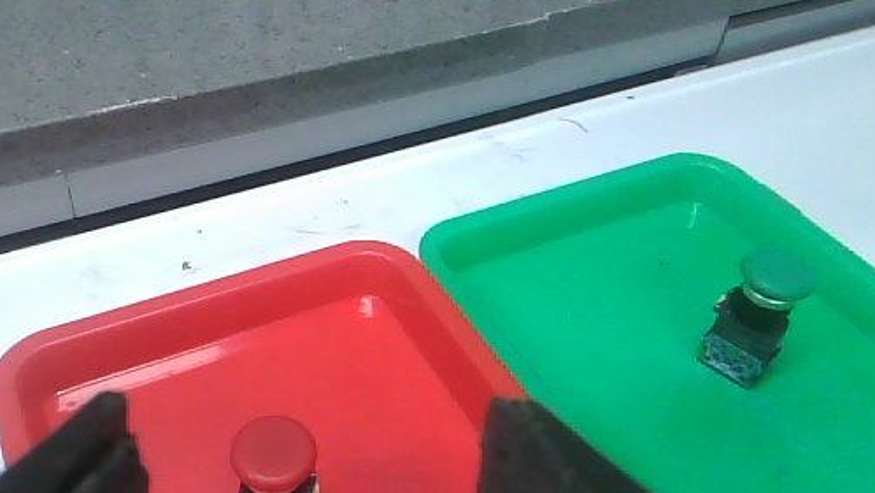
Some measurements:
If I tell someone standing where the camera is to look right of the green button at (774, 274) to find the red button at (272, 450), is that correct advice?
No

After turning the picture upside down, would the red button at (272, 450) end up nearer the top edge than the green button at (774, 274)?
Yes

Which direction, right or left as seen by the camera, moves the red button at (272, 450) horizontally farther from the green button at (774, 274)?
Left

